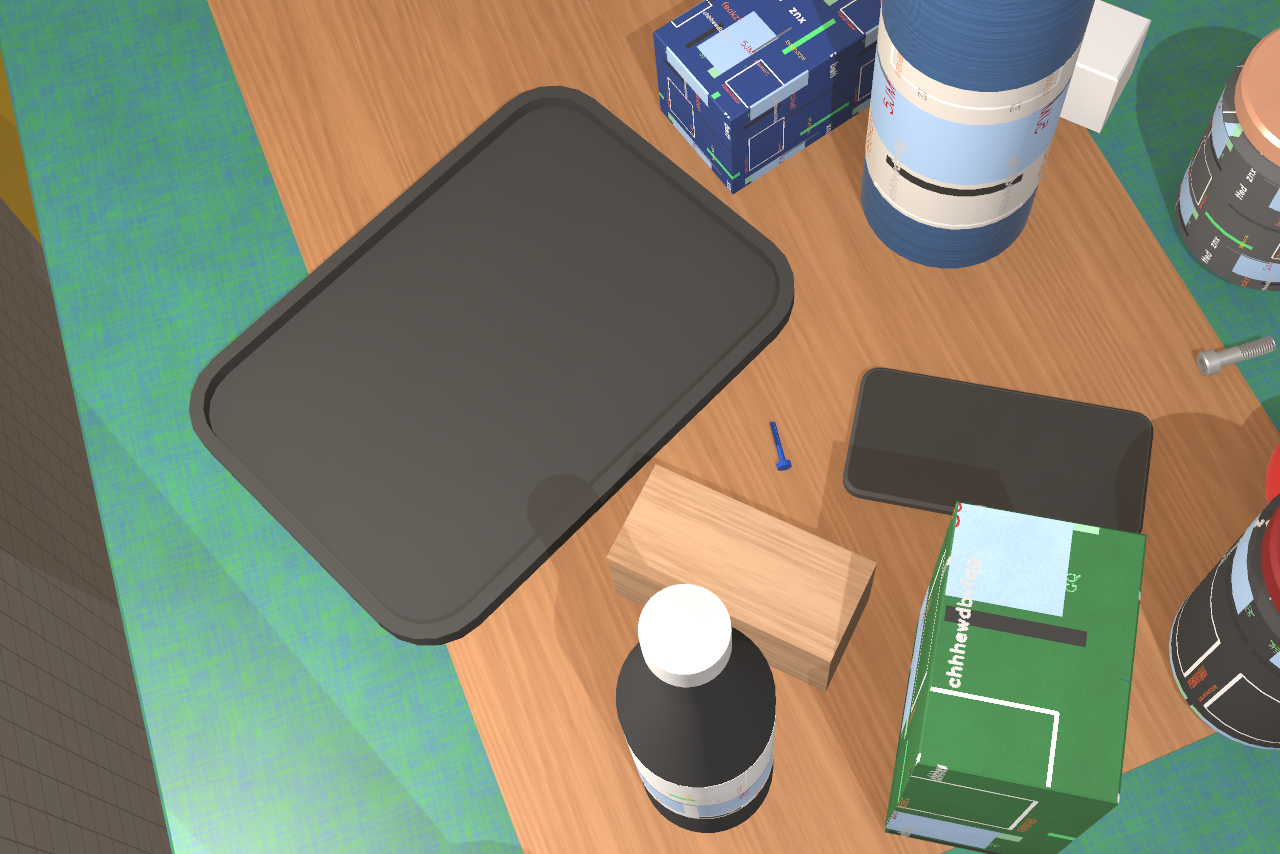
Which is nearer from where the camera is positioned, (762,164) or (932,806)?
(932,806)

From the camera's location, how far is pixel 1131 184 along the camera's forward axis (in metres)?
0.82

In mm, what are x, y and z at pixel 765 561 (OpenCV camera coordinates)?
(55, 59, 697)

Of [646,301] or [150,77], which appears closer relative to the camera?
[646,301]

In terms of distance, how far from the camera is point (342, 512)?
2.546ft

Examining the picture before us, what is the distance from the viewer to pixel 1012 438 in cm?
76.1

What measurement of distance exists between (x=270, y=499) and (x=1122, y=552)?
40.6 cm

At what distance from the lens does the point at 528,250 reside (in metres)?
0.83

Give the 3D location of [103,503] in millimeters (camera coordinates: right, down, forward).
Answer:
(-269, 38, 793)

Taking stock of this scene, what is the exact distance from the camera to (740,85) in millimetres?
776

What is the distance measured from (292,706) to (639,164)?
13.02 inches

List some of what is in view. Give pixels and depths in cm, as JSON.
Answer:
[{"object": "bottle", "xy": [698, 711], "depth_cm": 54.6}, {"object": "bolt", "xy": [783, 461], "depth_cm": 76.6}]

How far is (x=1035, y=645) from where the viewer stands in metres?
0.57

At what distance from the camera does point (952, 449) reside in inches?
29.96

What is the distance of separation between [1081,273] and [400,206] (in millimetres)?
353

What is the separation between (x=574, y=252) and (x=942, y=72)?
0.770ft

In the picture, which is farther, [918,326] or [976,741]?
[918,326]

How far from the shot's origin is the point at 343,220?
84.4cm
